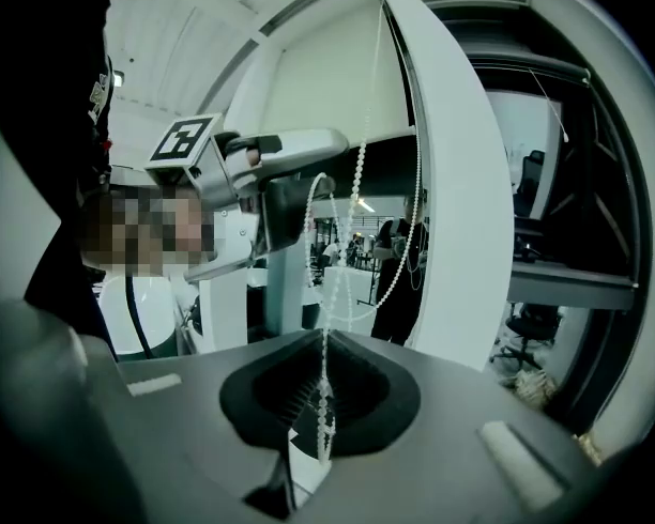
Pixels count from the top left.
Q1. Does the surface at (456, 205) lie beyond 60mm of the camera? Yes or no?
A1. yes

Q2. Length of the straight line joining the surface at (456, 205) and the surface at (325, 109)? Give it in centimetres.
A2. 53.1cm

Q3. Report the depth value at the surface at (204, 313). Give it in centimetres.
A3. 68.5cm

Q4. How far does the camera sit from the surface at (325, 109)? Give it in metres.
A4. 0.401m

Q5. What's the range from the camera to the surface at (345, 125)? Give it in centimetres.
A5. 37.0cm

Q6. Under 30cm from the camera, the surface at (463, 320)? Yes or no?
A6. yes

